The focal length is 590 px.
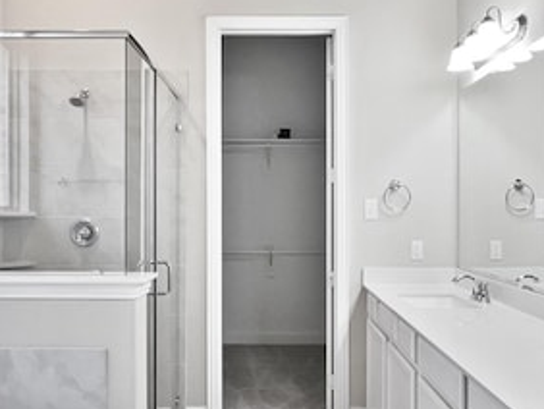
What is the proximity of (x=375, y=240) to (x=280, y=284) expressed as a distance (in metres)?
2.31

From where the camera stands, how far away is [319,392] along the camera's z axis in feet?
13.0

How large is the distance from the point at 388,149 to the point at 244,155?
7.59ft

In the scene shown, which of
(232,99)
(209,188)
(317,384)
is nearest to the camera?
(209,188)

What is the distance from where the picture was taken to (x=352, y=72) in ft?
11.0

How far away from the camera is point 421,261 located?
10.9 ft

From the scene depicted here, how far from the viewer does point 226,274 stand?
550cm

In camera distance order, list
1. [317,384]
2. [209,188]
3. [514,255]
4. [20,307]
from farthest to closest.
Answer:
[317,384]
[209,188]
[514,255]
[20,307]

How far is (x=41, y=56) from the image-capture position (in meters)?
2.35

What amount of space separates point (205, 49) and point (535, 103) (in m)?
1.77

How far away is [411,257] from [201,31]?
1.73m

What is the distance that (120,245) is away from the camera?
2.28 metres

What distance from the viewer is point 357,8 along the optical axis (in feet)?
11.1

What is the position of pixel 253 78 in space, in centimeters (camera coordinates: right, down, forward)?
(-16, -113, 541)

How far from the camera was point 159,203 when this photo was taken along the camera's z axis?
287cm

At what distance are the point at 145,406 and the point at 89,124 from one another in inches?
44.4

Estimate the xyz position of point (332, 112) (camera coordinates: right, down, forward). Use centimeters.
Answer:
(35, -52, 343)

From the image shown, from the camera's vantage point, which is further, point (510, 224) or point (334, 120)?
point (334, 120)

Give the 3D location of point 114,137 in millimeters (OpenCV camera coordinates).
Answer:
(-625, -261, 2371)

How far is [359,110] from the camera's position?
11.0 ft

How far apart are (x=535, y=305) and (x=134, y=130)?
179cm

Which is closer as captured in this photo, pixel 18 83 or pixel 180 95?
pixel 18 83
